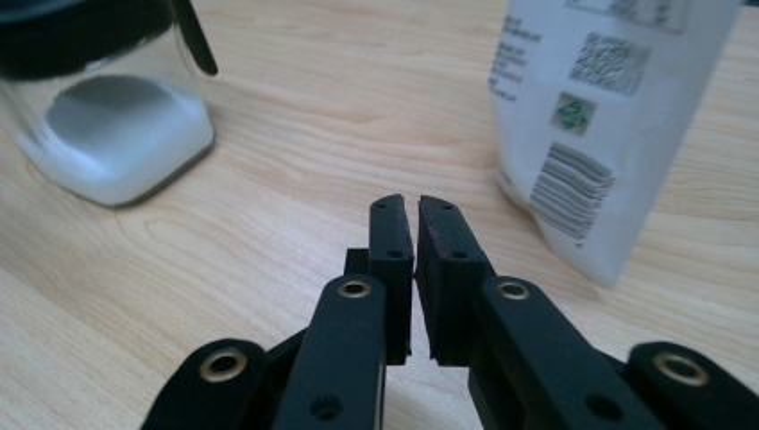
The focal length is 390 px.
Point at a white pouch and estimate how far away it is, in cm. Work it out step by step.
Pixel: (598, 117)
Endpoints: (493, 63), (680, 146)
Apparent size = √((680 - 493)² + (146 - 63)²) = 205 px
Real size ≈ 6.9 cm
Distance from the camera = focal length · real size / apparent size = 390 · 6.9 / 205 = 13.1 cm
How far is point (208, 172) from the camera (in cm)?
20.3
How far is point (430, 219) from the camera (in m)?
0.093
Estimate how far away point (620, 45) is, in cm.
11.7
